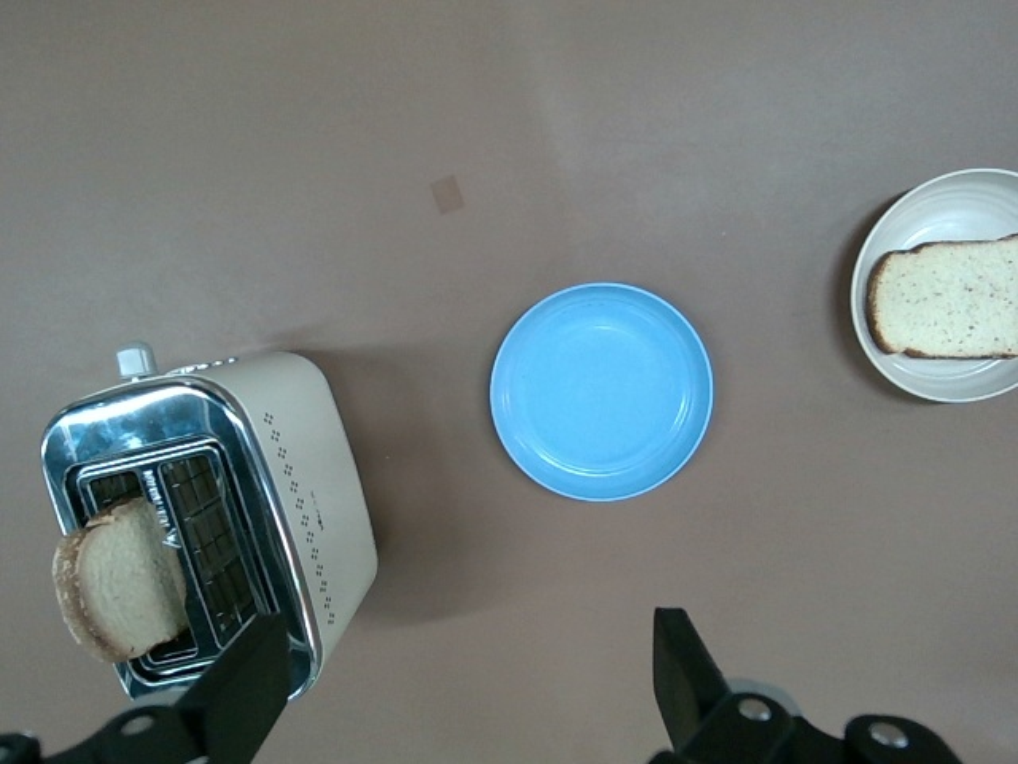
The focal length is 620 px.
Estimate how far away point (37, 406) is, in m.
0.596
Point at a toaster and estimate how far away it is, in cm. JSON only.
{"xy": [231, 444], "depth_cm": 40.5}
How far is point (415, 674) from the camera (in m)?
0.627
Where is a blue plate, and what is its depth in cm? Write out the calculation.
Position in the image: (602, 382)
Endpoints: (490, 392), (711, 392)
Apparent span = 711 - 490 = 221 px
Real span ≈ 19.8 cm
Distance = focal length × real span / apparent span = 620 × 19.8 / 221 = 55.5 cm
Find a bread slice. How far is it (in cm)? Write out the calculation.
Position in the image: (121, 589)
Endpoints: (89, 521), (148, 648)
Apparent span = √((148 - 89)² + (648 - 521)²) = 140 px
Real span ≈ 9.4 cm
Distance = focal length × real span / apparent span = 620 × 9.4 / 140 = 41.6 cm
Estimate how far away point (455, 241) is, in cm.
55.7
